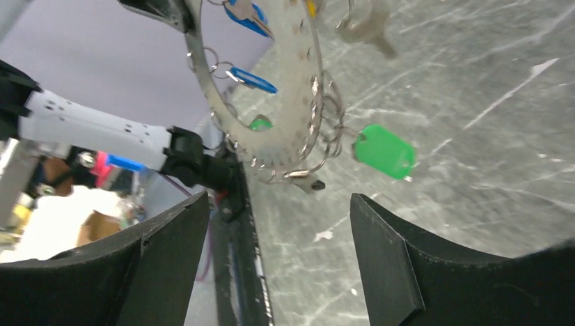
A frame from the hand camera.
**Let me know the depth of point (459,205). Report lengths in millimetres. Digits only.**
293

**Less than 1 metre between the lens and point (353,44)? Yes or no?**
yes

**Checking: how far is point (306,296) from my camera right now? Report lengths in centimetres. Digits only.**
38.6

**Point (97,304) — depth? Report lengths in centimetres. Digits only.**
6.4

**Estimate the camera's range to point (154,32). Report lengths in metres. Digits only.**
0.666

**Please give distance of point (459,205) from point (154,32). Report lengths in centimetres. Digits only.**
68.0

